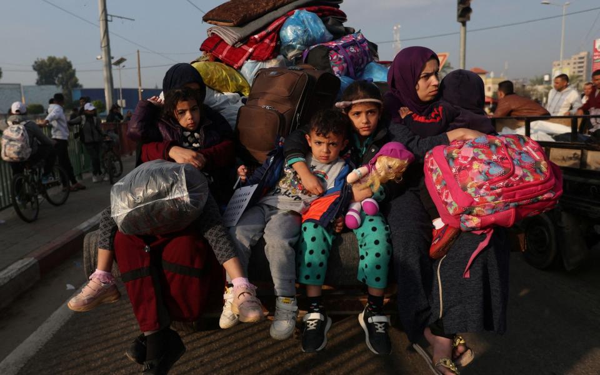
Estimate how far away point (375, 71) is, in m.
4.750
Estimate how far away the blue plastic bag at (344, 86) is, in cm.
423.0
